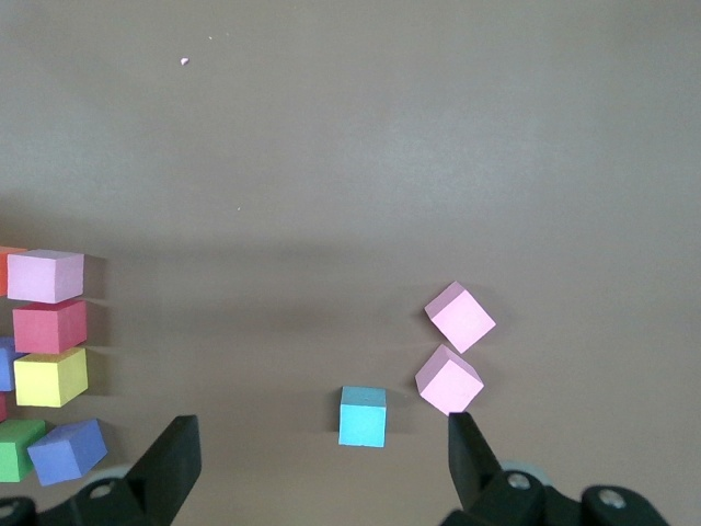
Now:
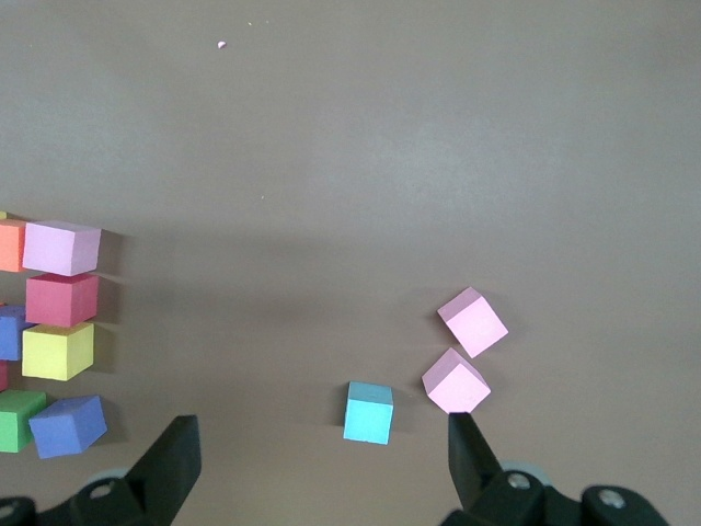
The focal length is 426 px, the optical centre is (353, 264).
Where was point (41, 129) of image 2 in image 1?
[16, 161]
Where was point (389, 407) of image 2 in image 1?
[382, 409]
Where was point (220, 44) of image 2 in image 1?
[183, 61]
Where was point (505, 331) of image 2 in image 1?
[492, 323]
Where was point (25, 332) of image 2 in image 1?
[16, 362]
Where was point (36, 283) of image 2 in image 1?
[22, 313]
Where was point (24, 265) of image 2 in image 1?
[9, 296]
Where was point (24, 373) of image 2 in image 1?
[19, 402]
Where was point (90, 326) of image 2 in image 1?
[81, 350]
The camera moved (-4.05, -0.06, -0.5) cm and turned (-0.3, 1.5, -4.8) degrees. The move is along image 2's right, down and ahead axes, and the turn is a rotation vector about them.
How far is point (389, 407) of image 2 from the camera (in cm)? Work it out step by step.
Match in image 1: (382, 409)
Lens distortion: small
Without the rotation = (382, 409) rotated by (0.3, -1.5, 4.8) degrees = (359, 408)
Shift in x = 359 - 389 = -30 px
Pixels from centre = 359 - 353 = 6 px
Depth = (focal length · move right - pixels from centre · move ahead) / shift = (426 · (-4.05) - 6 · (-0.5)) / (-30) = (-1725.3 - (-3)) / (-30) = -1722.3 / (-30) = 57.4 cm
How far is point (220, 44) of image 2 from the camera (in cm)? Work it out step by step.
Match in image 1: (183, 61)
Lens distortion: small
Without the rotation = (183, 61) rotated by (0.3, -1.5, 4.8) degrees = (187, 42)
Shift in x = 187 - 220 = -33 px
Pixels from centre = 187 - 353 = -166 px
Depth = (focal length · move right - pixels from centre · move ahead) / shift = (426 · (-4.05) - (-166) · (-0.5)) / (-33) = (-1725.3 - 83) / (-33) = -1808.3 / (-33) = 54.8 cm
